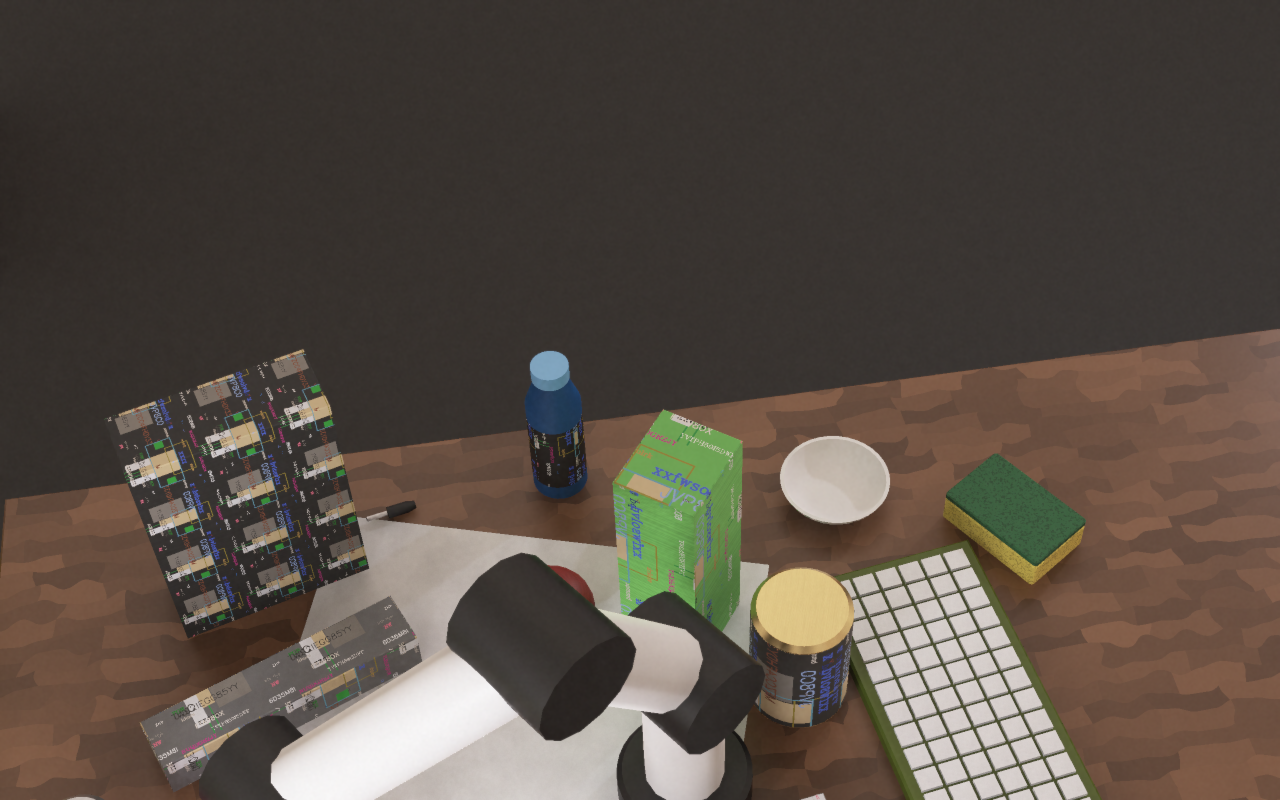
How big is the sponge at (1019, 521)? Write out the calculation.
Physical size ≈ 9.9 cm
Endpoints: (964, 478), (1064, 556)
Size in pixels = √((1064 − 964)² + (556 − 478)²) = 127 px
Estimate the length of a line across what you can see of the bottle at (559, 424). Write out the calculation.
Physical size ≈ 4.4 cm
Endpoints: (527, 427), (582, 422)
Size in pixels = √((582 − 527)² + (427 − 422)²) = 55 px
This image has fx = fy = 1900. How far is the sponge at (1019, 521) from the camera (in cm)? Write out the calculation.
Distance from the camera = focal length × physical size / size in pixels = 1900 × 9.9 / 127 = 148.1 cm
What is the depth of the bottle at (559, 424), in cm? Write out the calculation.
Distance from the camera = focal length × physical size / size in pixels = 1900 × 4.4 / 55 = 152.0 cm
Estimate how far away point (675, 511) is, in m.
1.295
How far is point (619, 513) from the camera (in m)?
1.333
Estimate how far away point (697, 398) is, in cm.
252.0
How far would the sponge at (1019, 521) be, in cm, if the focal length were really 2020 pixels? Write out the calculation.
Distance from the camera = focal length × physical size / size in pixels = 2020 × 9.9 / 127 = 157.5 cm
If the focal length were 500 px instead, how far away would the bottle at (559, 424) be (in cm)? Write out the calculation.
Distance from the camera = focal length × physical size / size in pixels = 500 × 4.4 / 55 = 40.0 cm
